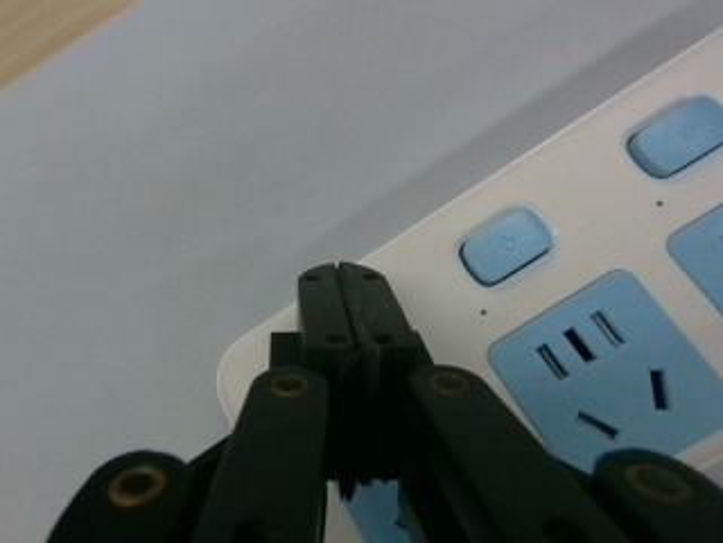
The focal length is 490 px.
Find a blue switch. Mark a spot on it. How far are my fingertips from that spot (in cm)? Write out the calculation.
Where the fingertips would meet: pixel (340, 304), depth ~ 11.4 cm
Blue switch: pixel (694, 127), depth ~ 10.0 cm
Ahead = object depth - fingertip depth = 10.0 - 11.4 = -1.4 cm
Right of the fingertips ~ 7.2 cm
Down from the fingertips ~ -3.7 cm
Straight-line distance = sqrt(ahead**2 + right**2 + down**2) = sqrt((-1.4)**2 + 7.2**2 + (-3.7)**2) = 8.2 cm
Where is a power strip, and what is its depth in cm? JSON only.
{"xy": [586, 218], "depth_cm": 10.3}
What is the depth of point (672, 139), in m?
0.100
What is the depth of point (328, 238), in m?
0.149
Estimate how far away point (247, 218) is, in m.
0.156
